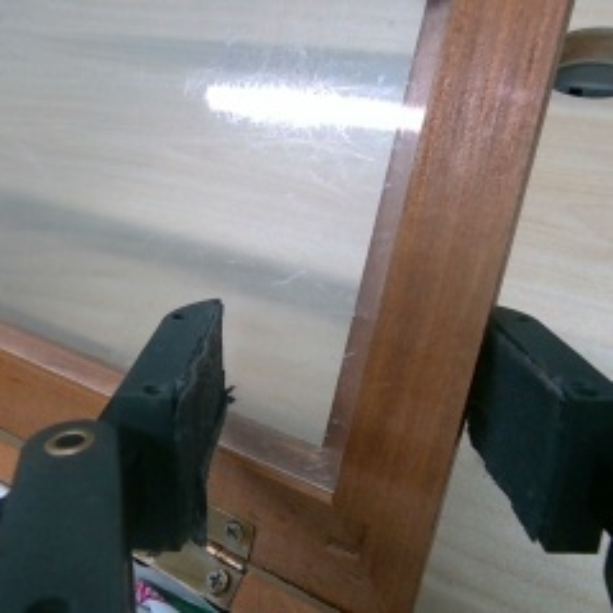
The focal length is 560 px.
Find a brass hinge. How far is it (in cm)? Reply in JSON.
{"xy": [205, 568], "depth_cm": 9.0}
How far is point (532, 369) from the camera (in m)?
0.073
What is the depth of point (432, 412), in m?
0.080
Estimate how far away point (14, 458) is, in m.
0.112
